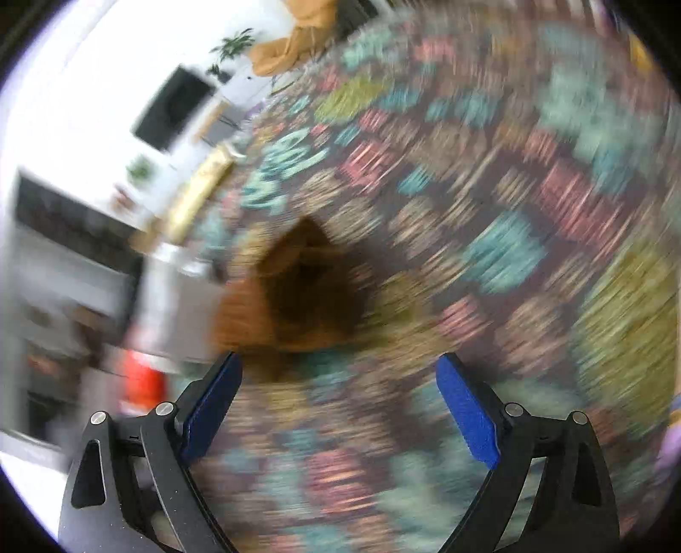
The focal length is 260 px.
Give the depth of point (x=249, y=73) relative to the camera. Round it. 74 inches
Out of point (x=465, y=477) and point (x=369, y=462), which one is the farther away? point (x=369, y=462)
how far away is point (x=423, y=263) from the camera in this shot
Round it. 6 inches
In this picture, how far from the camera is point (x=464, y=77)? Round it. 7 inches
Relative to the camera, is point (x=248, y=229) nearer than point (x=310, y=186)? no
